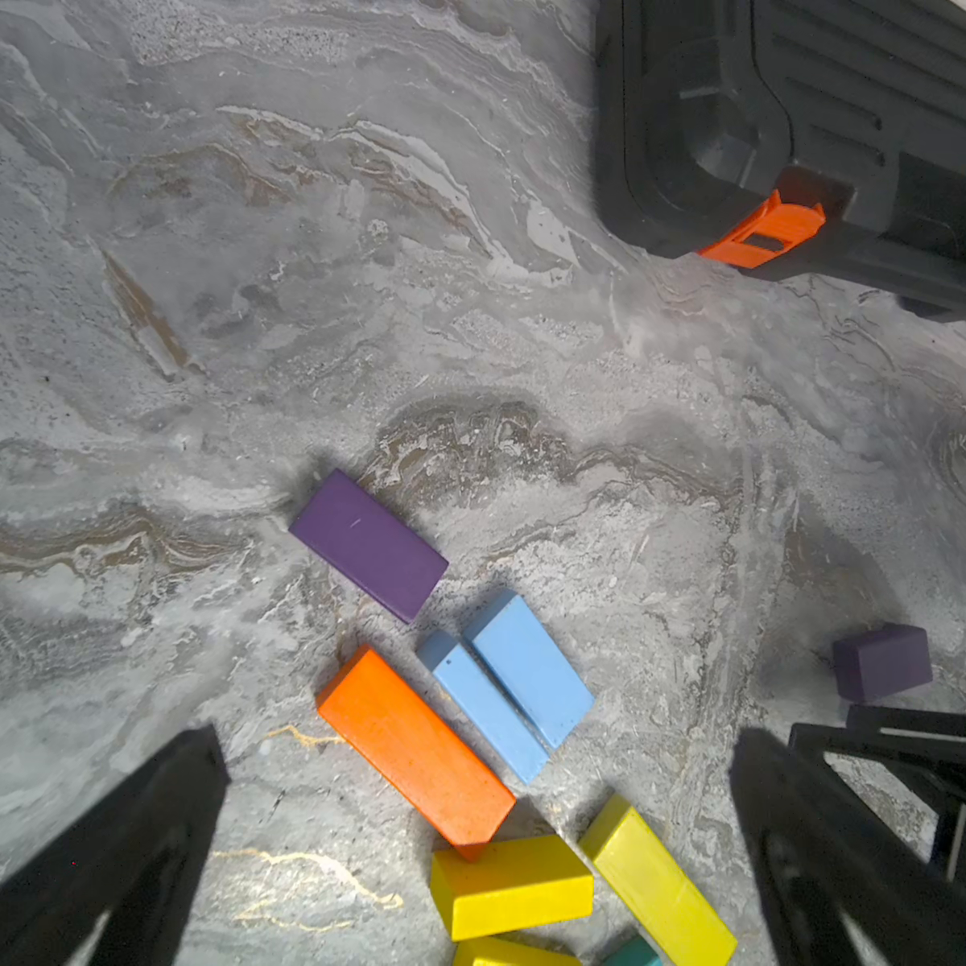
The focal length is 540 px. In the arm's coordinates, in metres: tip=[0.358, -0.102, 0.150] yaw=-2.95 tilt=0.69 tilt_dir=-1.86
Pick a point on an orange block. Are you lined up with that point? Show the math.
Orange block: at (377, 712)
Going straight down, the gripper lands at: (355, 634)
Gap right in the image ≈ 0.006 m
Gap up in the image ≈ -0.026 m
Image right, in the arm's axes = (cos(yaw), sin(yaw)) = (cos(-2.95), sin(-2.95)) = (-0.982, -0.190)
Image up, in the arm's axes = (-sin(yaw), cos(yaw)) = (0.190, -0.982)
Move = gap right · image right + gap up · image up = 0.006 · (-0.982, -0.190) + (-0.026) · (0.190, -0.982) = (-0.011, 0.024) m
New position = tip + move = (0.358, -0.102) + (-0.011, 0.024) = (0.347, -0.078) m
Distance to move = √((-0.011)² + 0.024²) = 0.026 m
Lined up (within 0.02 m)? 0.026 ≥ 0.02, so no
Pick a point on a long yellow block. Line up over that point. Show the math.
Long yellow block: at (629, 856)
Going straight down, the gripper lands at: (355, 634)
Gap right in the image ≈ 0.121 m
Gap up in the image ≈ -0.097 m
Image right, in the arm's axes = (cos(yaw), sin(yaw)) = (cos(-2.95), sin(-2.95)) = (-0.982, -0.190)
Image up, in the arm's axes = (-sin(yaw), cos(yaw)) = (0.190, -0.982)
Move = gap right · image right + gap up · image up = 0.121 · (-0.982, -0.190) + (-0.097) · (0.190, -0.982) = (-0.137, 0.072) m
New position = tip + move = (0.358, -0.102) + (-0.137, 0.072) = (0.221, -0.030) m
Distance to move = √((-0.137)² + 0.072²) = 0.155 m
Lined up before moving (within 0.02 m)? 0.155 ≥ 0.02, so no
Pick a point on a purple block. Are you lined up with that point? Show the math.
Purple block: at (345, 525)
Going straight down, the gripper lands at: (355, 634)
Gap right in the image ≈ -0.007 m
Gap up in the image ≈ 0.041 m
Image right, in the arm's axes = (cos(yaw), sin(yaw)) = (cos(-2.95), sin(-2.95)) = (-0.982, -0.190)
Image up, in the arm's axes = (-sin(yaw), cos(yaw)) = (0.190, -0.982)
Move = gap right · image right + gap up · image up = -0.007 · (-0.982, -0.190) + 0.041 · (0.190, -0.982) = (0.015, -0.039) m
New position = tip + move = (0.358, -0.102) + (0.015, -0.039) = (0.373, -0.141) m
Distance to move = √(0.015² + (-0.039)²) = 0.042 m
Lined up (within 0.02 m)? 0.042 ≥ 0.02, so no
